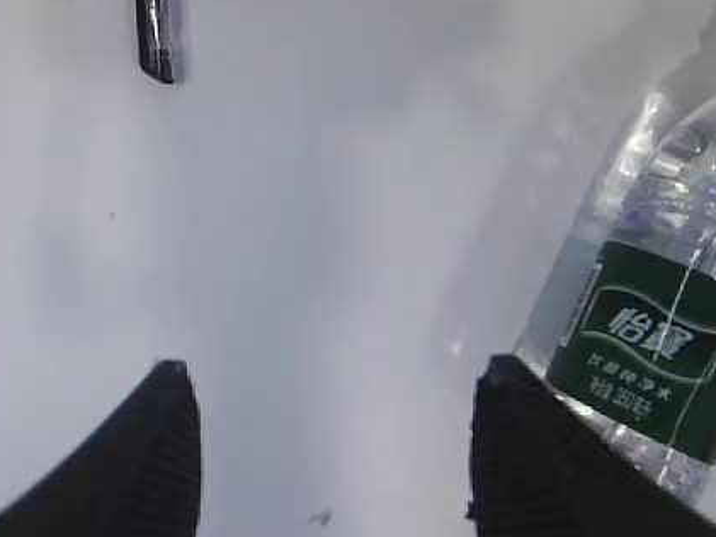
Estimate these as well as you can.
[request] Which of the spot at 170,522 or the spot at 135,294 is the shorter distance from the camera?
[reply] the spot at 170,522
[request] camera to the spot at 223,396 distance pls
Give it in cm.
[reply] about 31.8cm
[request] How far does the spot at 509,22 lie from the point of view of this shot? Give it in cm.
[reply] about 31.3cm
